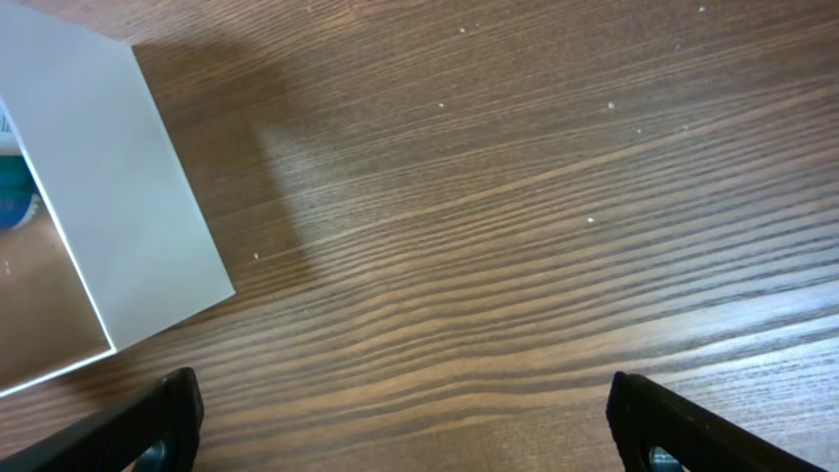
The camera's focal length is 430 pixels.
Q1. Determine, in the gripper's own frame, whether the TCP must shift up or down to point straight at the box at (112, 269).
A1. down

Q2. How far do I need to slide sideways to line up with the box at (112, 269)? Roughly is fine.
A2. left 15 cm

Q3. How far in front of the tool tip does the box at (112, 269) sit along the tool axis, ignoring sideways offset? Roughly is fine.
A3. ~11 cm

